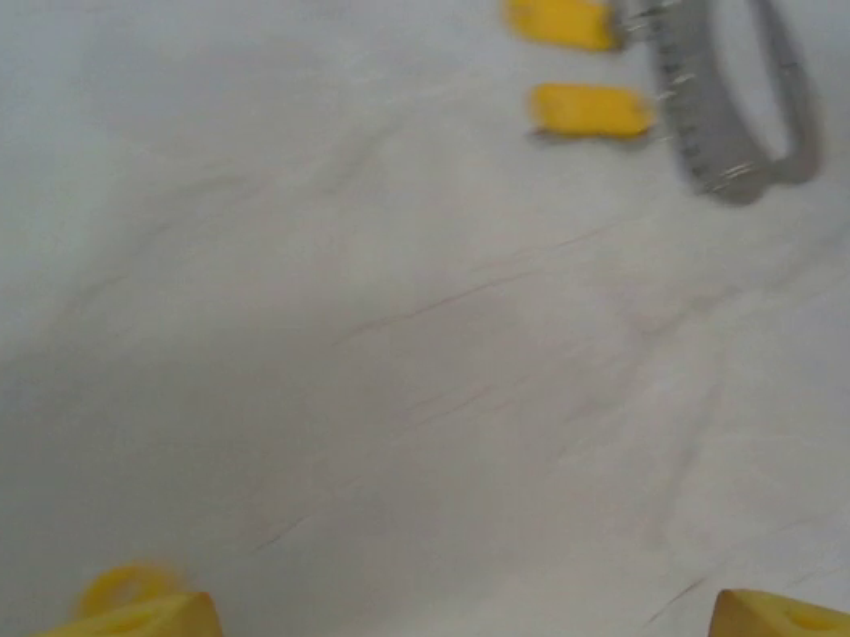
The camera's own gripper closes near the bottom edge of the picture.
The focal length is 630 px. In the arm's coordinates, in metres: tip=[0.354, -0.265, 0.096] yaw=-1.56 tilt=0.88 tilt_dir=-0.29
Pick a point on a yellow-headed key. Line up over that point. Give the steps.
Yellow-headed key: at (569, 111)
Going straight down, the gripper lands at: (361, 629)
Error right in the image ≈ 0.065 m
Error up in the image ≈ 0.175 m
Image right, in the arm's axes = (cos(yaw), sin(yaw)) = (cos(-1.56), sin(-1.56)) = (0.011, -1.000)
Image up, in the arm's axes = (-sin(yaw), cos(yaw)) = (1.000, 0.011)
Move = error right × image right + error up × image up = 0.065 × (0.011, -1.000) + 0.175 × (1.000, 0.011) = (0.176, -0.063) m
New position = tip + move = (0.354, -0.265) + (0.176, -0.063) = (0.530, -0.328) m
Length of the move = √(0.176² + (-0.063)²) = 0.187 m
Lined up already (within 0.02 m)? 0.187 ≥ 0.02, so no
